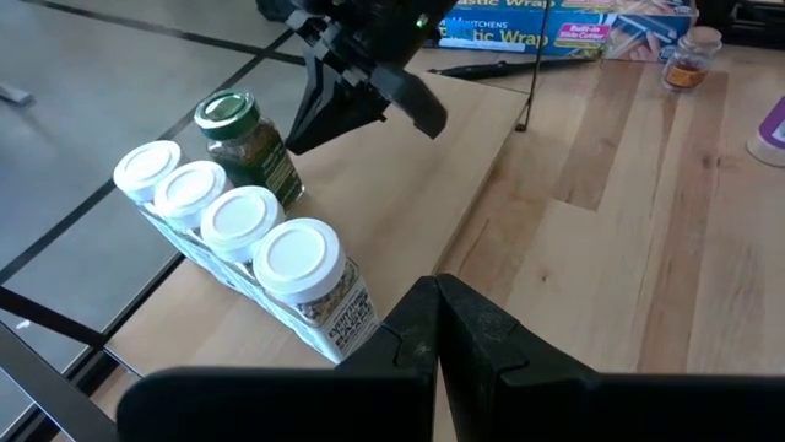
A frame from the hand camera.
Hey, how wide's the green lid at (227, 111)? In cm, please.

Around 4.2 cm.

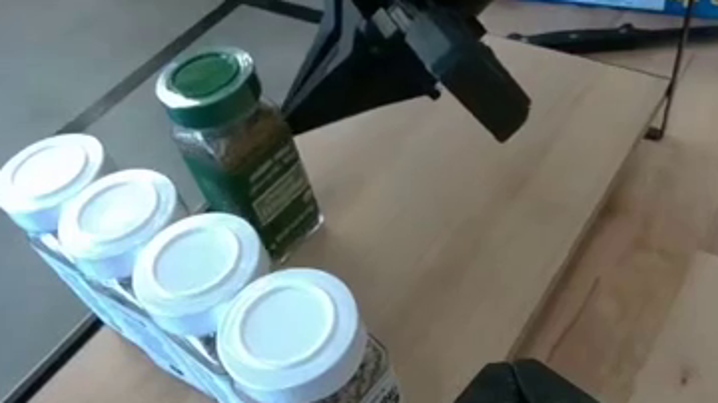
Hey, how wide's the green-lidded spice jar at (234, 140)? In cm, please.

Around 5.0 cm.

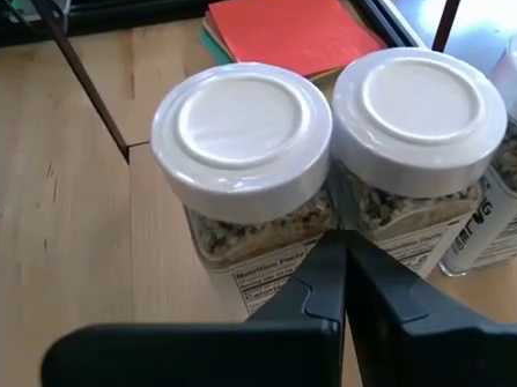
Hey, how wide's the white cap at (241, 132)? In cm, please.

Around 4.1 cm.

